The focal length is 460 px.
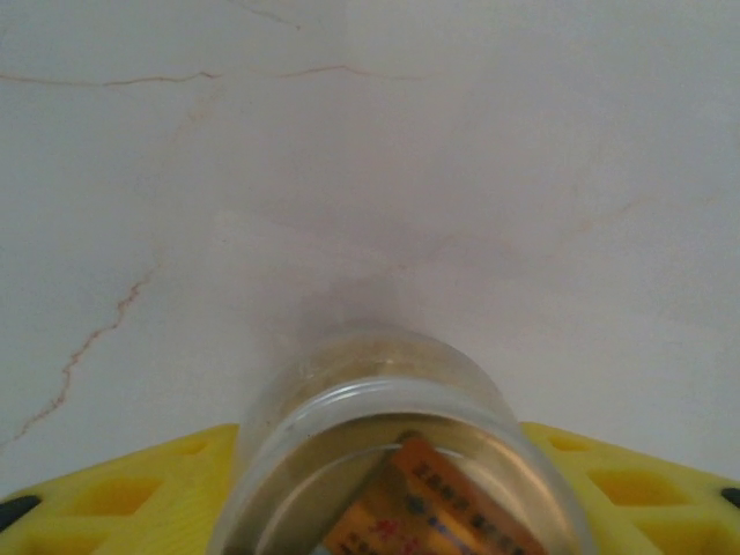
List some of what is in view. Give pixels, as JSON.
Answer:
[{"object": "clear small bottle", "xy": [387, 417]}]

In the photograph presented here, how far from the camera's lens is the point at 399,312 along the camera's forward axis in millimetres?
140

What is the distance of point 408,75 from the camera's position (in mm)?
146

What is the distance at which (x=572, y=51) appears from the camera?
0.15 meters

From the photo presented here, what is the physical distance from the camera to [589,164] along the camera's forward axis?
0.480 feet

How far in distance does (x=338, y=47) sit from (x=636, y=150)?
0.10 meters

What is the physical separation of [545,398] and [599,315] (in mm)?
32

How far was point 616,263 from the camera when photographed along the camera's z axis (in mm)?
144

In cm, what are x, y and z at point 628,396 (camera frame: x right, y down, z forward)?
(8.1, 3.7, 14.1)

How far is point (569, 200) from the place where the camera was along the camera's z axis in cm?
14.5

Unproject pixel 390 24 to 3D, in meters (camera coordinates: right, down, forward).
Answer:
(0.006, -0.082, 0.147)

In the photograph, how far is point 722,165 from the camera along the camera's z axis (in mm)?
149

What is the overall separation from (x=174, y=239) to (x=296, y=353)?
0.05 meters

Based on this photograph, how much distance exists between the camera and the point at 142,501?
7.1 cm

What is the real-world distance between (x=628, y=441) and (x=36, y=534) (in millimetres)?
149
